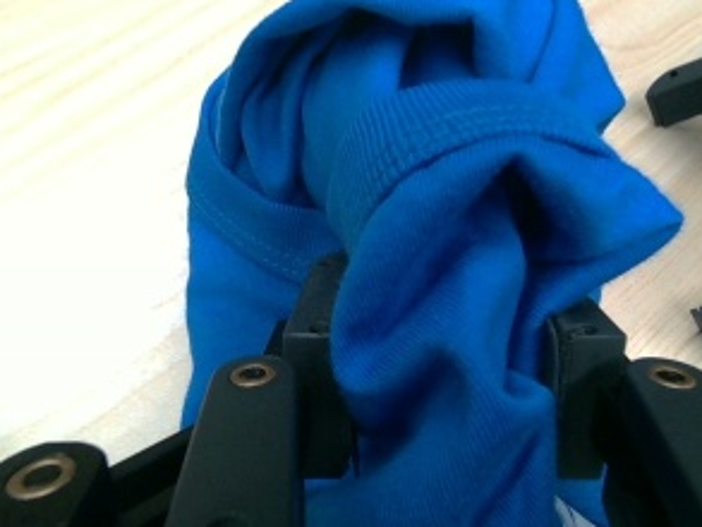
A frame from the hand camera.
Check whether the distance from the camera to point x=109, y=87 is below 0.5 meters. yes
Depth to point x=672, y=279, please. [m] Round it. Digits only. 0.18
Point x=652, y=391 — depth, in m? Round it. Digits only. 0.07
